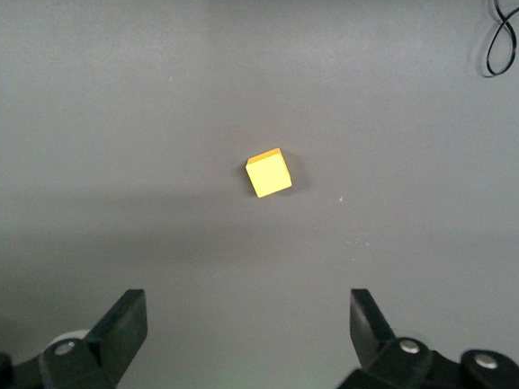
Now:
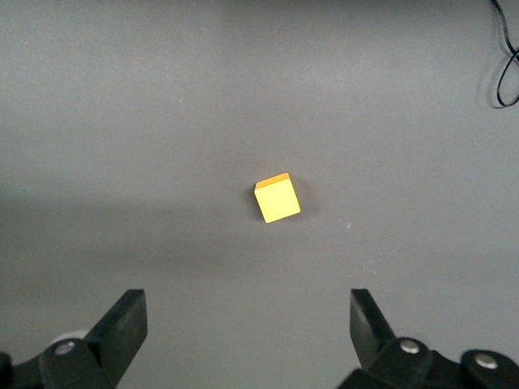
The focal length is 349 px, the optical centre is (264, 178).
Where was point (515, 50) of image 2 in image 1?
[505, 17]
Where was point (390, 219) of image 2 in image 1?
[382, 192]
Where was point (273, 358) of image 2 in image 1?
[271, 329]
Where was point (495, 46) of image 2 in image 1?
[484, 13]
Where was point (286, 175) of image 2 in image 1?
[277, 150]
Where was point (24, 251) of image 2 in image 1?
[26, 232]
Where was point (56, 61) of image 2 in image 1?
[45, 43]
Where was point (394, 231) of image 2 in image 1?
[386, 203]
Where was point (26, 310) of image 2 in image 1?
[31, 289]
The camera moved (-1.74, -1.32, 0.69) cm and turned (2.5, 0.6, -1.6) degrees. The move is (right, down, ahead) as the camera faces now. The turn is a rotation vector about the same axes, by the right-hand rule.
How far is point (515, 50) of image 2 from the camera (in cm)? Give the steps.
In image 1: (505, 17)
Lens distortion: small
Without the rotation = (505, 17) rotated by (-2.5, -0.6, 1.6) degrees = (499, 43)
Parallax in x = 499 - 515 = -16 px
Pixels from centre = 499 - 264 = 235 px
Depth = (focal length * move right - pixels from centre * move ahead) / parallax = (349 * (-1.74) - 235 * 0.69) / (-16) = (-607.26 - 162.15) / (-16) = -769.41 / (-16) = 48.1 cm
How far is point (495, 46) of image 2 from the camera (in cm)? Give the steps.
In image 1: (484, 13)
Lens distortion: small
Without the rotation = (484, 13) rotated by (-2.5, -0.6, 1.6) degrees = (479, 38)
Parallax in x = 479 - 495 = -16 px
Pixels from centre = 479 - 264 = 215 px
Depth = (focal length * move right - pixels from centre * move ahead) / parallax = (349 * (-1.74) - 215 * 0.69) / (-16) = (-607.26 - 148.35) / (-16) = -755.61 / (-16) = 47.2 cm
